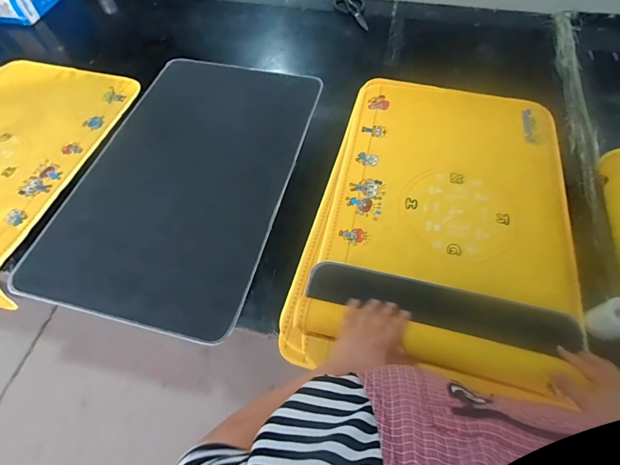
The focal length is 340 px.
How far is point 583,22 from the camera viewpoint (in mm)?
1137

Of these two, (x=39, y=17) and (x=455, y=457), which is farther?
(x=39, y=17)

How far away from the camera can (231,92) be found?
1046mm

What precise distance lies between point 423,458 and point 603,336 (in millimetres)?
558

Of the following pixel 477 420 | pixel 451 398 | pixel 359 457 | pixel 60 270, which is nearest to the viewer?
pixel 359 457

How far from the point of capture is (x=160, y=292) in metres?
0.695

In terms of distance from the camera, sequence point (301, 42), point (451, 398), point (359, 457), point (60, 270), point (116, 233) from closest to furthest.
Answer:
point (359, 457) → point (451, 398) → point (60, 270) → point (116, 233) → point (301, 42)

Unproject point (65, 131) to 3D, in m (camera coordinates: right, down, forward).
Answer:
(-0.672, -0.279, 0.939)

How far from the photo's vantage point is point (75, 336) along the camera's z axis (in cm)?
143.4

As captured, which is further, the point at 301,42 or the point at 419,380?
the point at 301,42

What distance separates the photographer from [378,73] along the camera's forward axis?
1.055 metres

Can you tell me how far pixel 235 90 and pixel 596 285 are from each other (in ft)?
3.385

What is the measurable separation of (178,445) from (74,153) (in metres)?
1.148

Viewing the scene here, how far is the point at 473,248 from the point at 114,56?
1.203 meters

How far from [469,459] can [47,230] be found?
2.887 feet

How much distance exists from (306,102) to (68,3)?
1.097 metres

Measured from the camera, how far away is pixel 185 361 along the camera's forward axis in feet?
4.683

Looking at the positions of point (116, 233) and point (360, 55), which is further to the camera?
point (360, 55)

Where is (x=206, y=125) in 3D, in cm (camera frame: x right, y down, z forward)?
(-31.2, -32.1, 102.4)

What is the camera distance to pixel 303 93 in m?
1.037

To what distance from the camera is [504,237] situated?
0.726 m

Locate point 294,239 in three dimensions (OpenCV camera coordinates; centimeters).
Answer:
(-3.3, 1.5, 73.5)

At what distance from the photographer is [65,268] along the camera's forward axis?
0.719 meters
